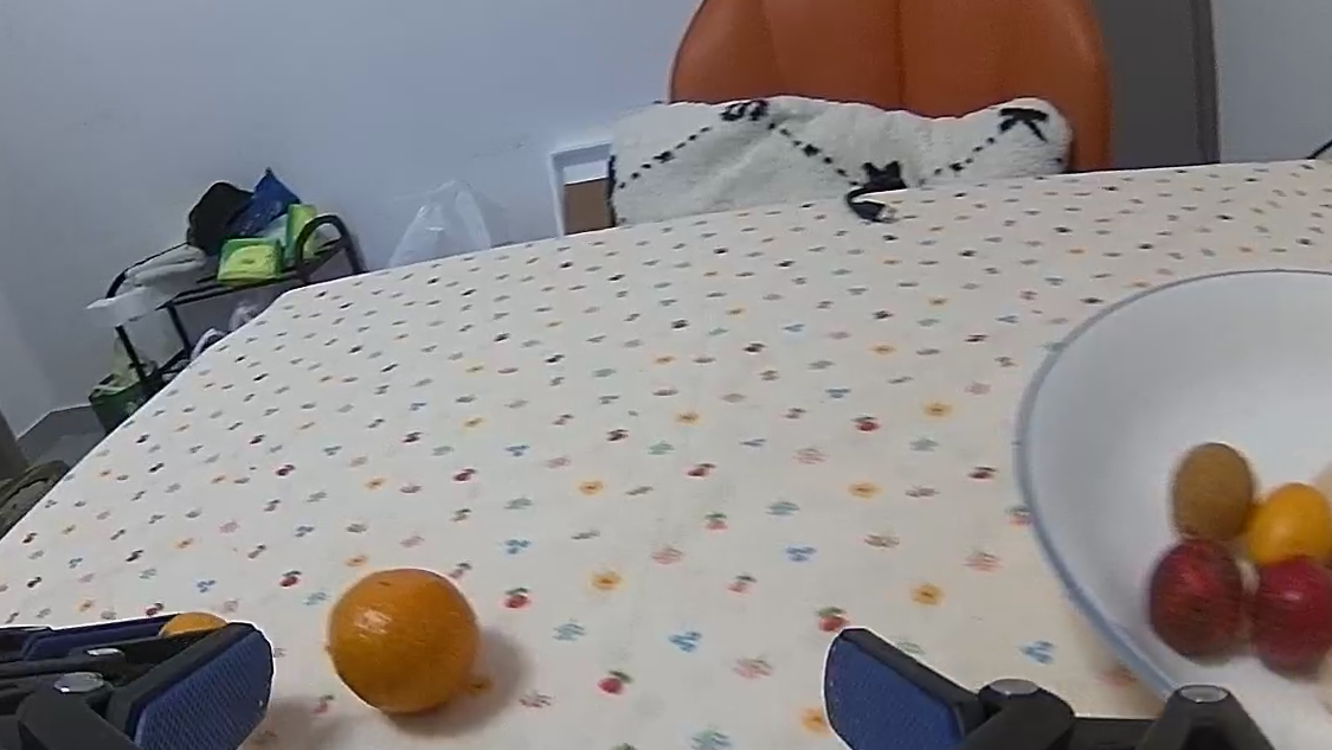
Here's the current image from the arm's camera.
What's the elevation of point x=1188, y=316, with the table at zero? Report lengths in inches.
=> 1.4 in
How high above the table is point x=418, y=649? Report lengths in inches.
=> 0.9 in
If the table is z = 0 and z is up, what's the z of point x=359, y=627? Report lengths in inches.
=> 1.2 in
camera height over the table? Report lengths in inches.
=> 6.3 in
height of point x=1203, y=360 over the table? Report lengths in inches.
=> 1.0 in
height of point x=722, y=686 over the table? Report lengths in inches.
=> 0.0 in
